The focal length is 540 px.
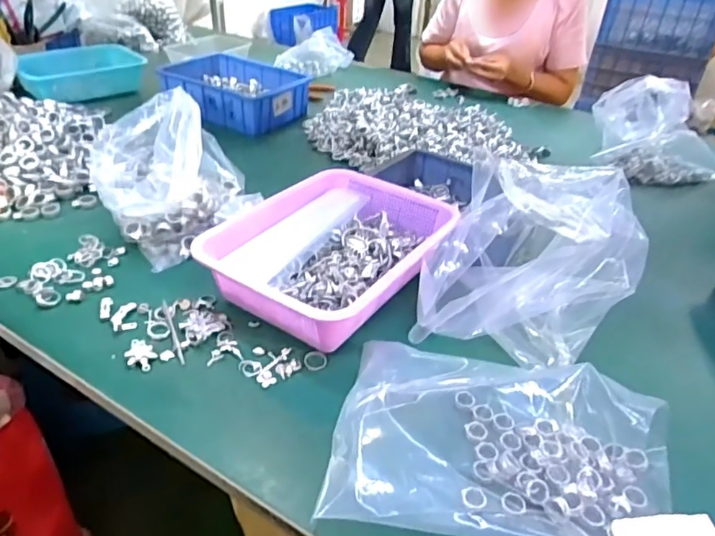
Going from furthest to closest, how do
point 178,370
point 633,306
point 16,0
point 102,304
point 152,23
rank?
point 152,23, point 16,0, point 633,306, point 102,304, point 178,370

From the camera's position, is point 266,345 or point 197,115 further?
point 197,115

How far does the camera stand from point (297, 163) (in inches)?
39.89

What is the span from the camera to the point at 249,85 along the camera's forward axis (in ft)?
3.98

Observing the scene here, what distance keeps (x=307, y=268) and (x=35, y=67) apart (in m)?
0.94

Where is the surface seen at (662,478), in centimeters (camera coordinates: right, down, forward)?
(26.3, 18.2, 48.2)

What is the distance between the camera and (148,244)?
72.6cm

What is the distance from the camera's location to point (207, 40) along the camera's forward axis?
5.027 ft

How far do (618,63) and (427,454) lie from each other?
2.54 m

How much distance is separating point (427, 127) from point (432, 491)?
810 millimetres

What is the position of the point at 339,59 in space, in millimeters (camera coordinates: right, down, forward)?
(-45, -528, 1360)

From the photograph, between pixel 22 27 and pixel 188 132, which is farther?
pixel 22 27

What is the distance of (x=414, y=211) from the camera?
2.436 feet

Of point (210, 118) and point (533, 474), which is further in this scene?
point (210, 118)

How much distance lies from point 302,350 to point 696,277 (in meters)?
0.57

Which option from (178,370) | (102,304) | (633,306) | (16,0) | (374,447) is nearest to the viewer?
(374,447)

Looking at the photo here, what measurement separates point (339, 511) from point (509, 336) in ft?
0.97

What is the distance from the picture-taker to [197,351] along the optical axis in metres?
0.58

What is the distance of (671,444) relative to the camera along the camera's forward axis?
51.4cm

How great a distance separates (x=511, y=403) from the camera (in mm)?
547

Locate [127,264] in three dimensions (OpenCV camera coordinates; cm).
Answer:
(-29.8, -0.4, 70.0)

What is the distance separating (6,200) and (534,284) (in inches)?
28.86

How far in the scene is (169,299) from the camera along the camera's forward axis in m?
0.66
